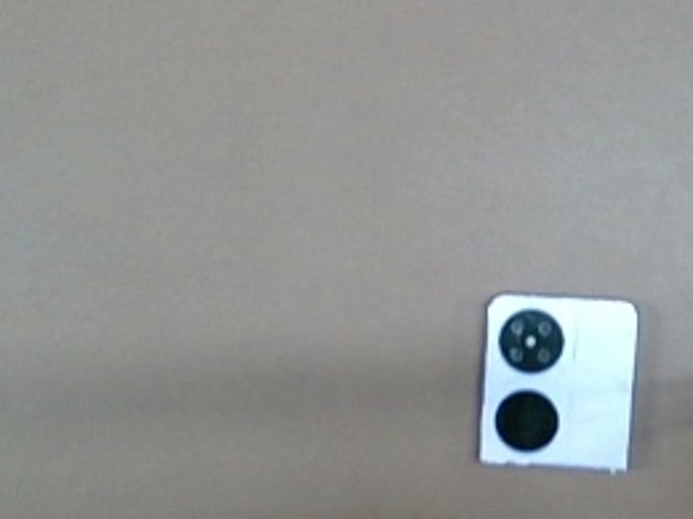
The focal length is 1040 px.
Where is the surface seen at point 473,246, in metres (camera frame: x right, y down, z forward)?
(0.063, -0.006, 0.514)

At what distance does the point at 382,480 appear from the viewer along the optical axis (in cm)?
52.2

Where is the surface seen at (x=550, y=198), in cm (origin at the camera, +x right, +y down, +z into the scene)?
(10.0, -3.0, 50.6)

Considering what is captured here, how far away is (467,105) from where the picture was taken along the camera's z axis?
515 mm

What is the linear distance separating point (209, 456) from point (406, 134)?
0.191 m

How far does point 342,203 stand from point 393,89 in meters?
0.061

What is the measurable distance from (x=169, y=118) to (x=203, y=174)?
3.2cm

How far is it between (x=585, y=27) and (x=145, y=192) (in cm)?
23.2

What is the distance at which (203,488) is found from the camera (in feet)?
1.775

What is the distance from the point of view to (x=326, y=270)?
52.9cm

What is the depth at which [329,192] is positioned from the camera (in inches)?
20.83

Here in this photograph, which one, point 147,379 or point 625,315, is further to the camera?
point 147,379

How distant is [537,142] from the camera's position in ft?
1.667

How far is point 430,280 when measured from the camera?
0.518 m

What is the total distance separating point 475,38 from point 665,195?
119 millimetres

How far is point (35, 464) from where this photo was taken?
22.03 inches

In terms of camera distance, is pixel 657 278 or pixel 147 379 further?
pixel 147 379

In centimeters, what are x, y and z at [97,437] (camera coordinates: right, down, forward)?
(-12.6, 9.3, 55.3)

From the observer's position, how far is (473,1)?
51.5 centimetres

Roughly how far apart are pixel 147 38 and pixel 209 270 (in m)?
0.116

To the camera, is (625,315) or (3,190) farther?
(3,190)
